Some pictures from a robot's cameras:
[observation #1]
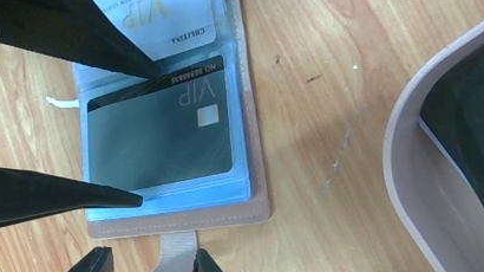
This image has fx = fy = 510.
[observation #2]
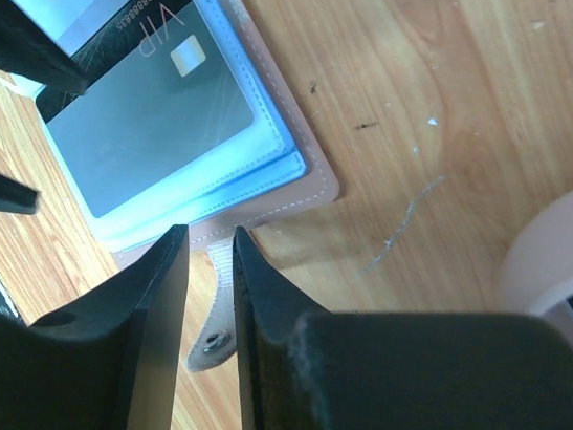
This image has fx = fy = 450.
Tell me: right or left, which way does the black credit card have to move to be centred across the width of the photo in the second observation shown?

Right

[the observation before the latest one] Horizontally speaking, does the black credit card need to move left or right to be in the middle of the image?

Right

